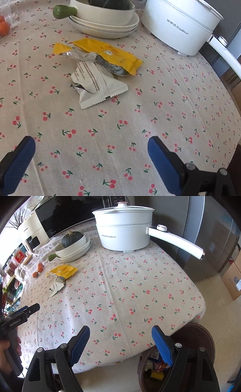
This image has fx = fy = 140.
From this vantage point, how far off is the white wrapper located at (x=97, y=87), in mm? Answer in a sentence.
From the lens, the white wrapper located at (x=97, y=87) is about 203 millimetres away.
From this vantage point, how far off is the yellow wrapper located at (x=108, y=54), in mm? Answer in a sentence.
From the lens, the yellow wrapper located at (x=108, y=54) is about 217 millimetres away.
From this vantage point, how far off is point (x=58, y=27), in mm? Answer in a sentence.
From the lens, point (x=58, y=27) is about 276 millimetres away.
